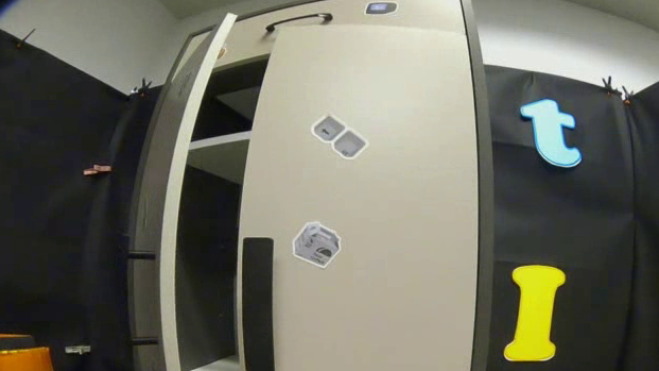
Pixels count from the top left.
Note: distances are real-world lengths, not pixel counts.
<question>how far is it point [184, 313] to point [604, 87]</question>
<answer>Around 1635 mm.</answer>
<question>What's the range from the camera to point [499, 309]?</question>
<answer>Around 819 mm.</answer>
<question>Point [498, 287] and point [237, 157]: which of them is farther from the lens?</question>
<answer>Point [498, 287].</answer>
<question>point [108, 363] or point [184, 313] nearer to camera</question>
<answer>Point [184, 313].</answer>
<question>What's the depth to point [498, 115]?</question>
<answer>Around 1018 mm.</answer>
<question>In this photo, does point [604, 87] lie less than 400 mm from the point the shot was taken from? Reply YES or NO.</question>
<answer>NO.</answer>
